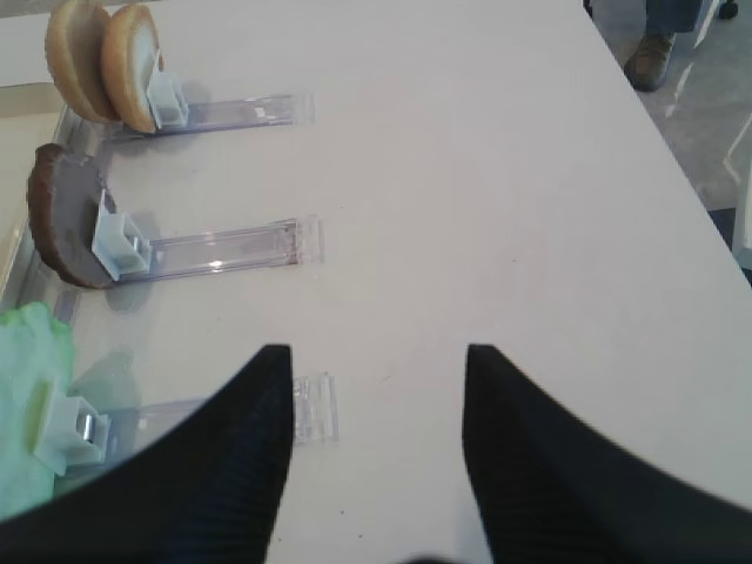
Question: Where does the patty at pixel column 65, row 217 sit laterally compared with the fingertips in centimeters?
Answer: 18 cm left

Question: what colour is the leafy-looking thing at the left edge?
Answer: it's light green.

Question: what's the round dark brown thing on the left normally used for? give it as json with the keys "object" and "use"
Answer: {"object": "burger patty", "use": "going between bun halves as the filling of a burger"}

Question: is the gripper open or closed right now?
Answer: it's open

